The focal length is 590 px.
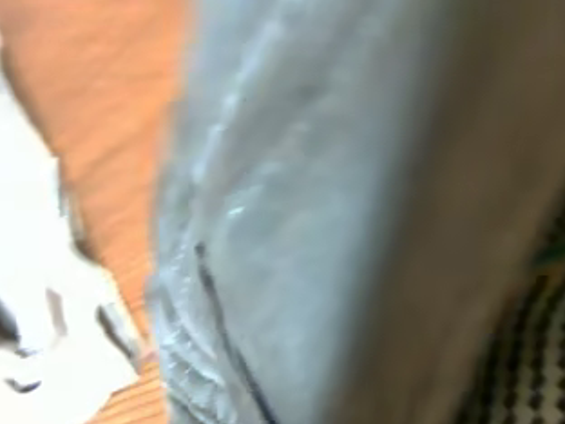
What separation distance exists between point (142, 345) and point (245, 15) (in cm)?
21.0

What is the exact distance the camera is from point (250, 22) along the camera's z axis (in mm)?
273

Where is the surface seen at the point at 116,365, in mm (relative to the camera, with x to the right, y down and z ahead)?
(-96, 90, 365)

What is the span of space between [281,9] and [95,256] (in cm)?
19.7

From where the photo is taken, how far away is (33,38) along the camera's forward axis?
34.8 cm

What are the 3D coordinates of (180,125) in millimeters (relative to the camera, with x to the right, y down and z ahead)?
(-51, -44, 311)

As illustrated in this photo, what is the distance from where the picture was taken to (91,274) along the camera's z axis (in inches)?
14.44

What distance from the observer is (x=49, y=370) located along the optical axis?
381mm

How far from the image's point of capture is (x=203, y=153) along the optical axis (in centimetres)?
30.4

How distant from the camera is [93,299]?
36.9 centimetres

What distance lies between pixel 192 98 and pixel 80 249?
0.13 meters

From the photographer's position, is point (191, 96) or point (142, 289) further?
point (142, 289)

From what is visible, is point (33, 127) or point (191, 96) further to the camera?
point (33, 127)

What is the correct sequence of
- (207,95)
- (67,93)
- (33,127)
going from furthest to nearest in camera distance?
(33,127)
(67,93)
(207,95)

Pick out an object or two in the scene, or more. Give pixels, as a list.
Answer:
- grey cloth (383, 142)

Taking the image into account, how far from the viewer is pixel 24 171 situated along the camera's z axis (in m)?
0.36

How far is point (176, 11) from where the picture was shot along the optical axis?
291mm

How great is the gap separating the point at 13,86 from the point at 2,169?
5.0 centimetres
